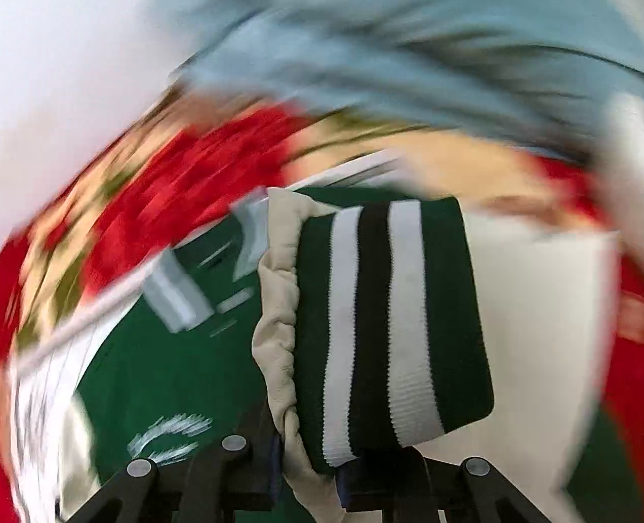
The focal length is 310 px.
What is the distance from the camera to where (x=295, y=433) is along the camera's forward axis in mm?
69

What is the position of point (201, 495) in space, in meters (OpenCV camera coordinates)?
(-0.024, 0.045, 0.045)

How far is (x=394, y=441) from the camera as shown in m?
0.058

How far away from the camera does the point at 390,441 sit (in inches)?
2.29

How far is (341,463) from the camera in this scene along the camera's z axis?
0.200 ft

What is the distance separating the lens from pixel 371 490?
51mm

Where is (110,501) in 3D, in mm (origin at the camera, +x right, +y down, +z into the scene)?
(-45, 49, 39)

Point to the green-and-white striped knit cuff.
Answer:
(390, 333)

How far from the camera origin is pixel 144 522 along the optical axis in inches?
1.44

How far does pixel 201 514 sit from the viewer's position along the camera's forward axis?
0.131 ft

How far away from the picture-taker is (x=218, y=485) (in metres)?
0.048
